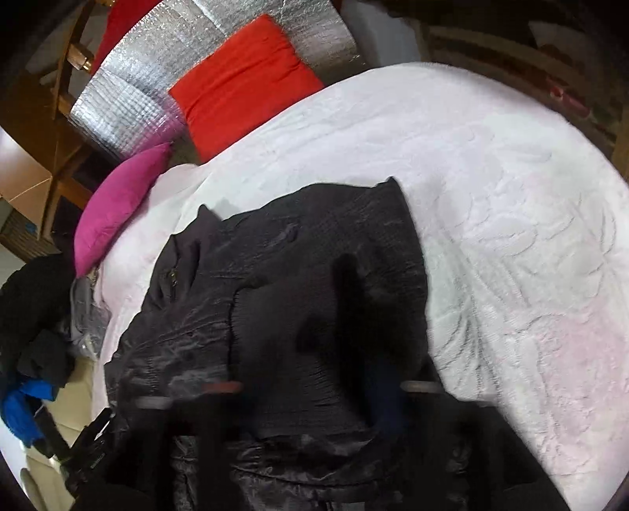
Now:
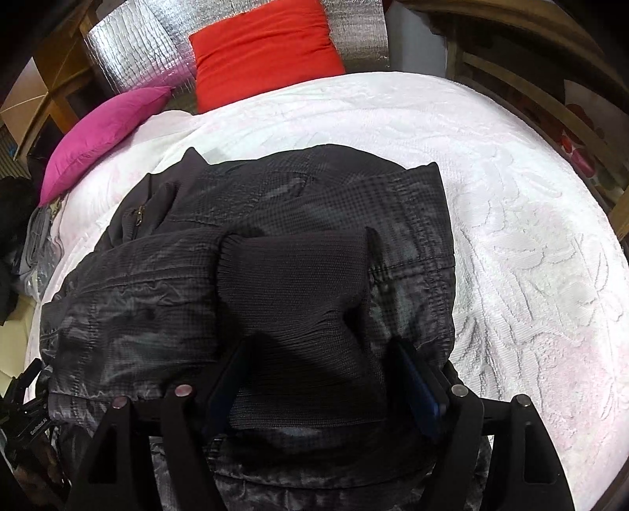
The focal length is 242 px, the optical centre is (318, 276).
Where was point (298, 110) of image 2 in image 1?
[285, 144]
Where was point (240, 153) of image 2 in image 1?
[244, 201]
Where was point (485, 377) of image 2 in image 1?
[481, 371]
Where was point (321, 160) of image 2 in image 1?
[307, 202]
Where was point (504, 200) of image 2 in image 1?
[487, 186]
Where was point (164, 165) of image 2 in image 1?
[184, 223]
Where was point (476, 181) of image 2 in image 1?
[455, 175]
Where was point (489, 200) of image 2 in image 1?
[470, 191]
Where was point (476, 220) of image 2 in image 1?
[458, 218]
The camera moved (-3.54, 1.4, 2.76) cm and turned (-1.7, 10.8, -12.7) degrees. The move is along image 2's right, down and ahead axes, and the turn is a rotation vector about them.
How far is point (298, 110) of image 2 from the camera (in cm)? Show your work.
Match in image 1: (285, 144)
Lens distortion: too large to triangulate
Estimated depth ≈ 29.8 cm
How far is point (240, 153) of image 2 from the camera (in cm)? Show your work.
Match in image 1: (244, 201)
Lens distortion: too large to triangulate
Estimated depth ≈ 26.1 cm
